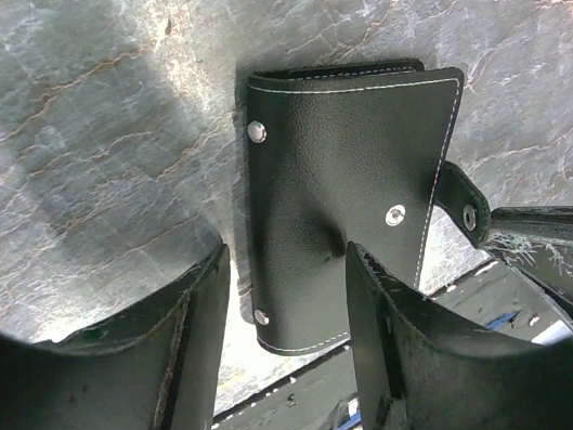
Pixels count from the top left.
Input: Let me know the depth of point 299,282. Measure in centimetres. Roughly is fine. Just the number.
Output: 16
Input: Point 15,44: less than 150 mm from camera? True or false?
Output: True
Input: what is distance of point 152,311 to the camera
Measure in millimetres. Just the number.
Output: 90
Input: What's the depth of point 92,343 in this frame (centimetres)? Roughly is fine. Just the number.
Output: 7
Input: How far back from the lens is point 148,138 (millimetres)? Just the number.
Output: 121
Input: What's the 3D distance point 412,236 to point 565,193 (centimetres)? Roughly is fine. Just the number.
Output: 16
